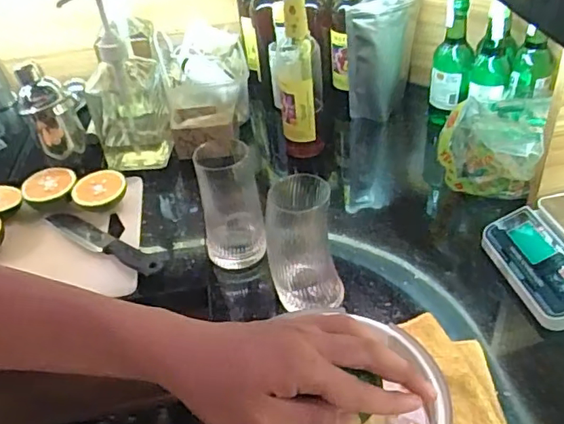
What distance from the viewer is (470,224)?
90.2 centimetres

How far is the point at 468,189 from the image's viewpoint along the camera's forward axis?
2.455 feet

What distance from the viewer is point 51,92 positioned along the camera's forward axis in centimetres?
81.9

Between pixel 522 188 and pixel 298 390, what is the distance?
51.9 centimetres

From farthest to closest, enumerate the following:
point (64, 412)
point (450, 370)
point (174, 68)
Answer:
point (174, 68) > point (64, 412) > point (450, 370)

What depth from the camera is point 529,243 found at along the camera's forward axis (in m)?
0.624

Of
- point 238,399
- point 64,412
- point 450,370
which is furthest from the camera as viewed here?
point 64,412

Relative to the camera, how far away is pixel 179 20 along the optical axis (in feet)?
3.572

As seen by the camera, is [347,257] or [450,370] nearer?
[450,370]

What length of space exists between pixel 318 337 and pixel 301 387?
37mm

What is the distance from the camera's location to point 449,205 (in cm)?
95.8

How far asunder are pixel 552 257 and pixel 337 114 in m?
0.472

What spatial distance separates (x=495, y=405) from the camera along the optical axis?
508 millimetres

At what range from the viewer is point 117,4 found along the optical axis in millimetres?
1099

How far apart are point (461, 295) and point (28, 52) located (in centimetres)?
93.3

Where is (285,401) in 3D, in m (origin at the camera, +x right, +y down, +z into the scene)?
(0.002, 0.111, 0.316)

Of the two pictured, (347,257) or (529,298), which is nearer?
(529,298)

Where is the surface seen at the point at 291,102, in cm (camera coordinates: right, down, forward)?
(1.4, -16.4, 80.2)

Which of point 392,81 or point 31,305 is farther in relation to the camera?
point 392,81

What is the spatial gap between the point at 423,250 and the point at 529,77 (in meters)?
0.384

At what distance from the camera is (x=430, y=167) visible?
0.972 m

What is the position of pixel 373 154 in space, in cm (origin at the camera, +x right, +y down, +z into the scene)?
(17.2, -10.9, 101.3)

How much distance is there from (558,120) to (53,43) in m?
0.884
